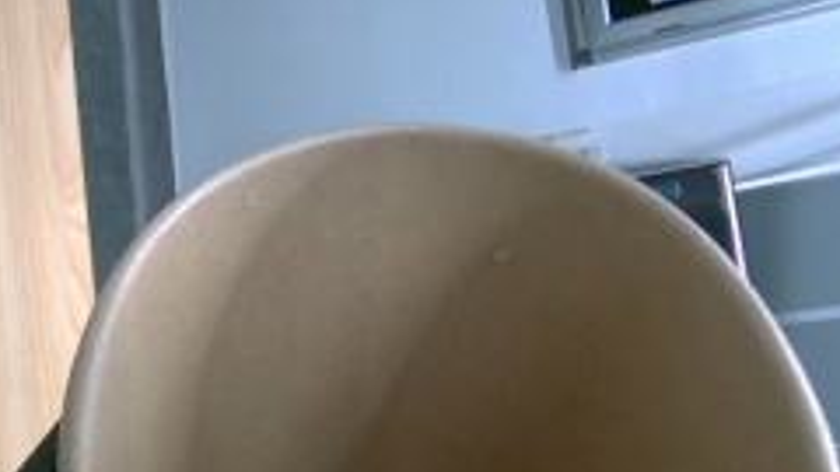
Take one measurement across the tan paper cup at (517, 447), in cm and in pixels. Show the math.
Actual size ≈ 7.5 cm
Edges: (61, 447), (831, 447)
Apparent size = 831 − 61 = 770 px
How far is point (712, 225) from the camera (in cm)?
171.2
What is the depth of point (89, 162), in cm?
147.6
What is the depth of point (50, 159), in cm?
44.4
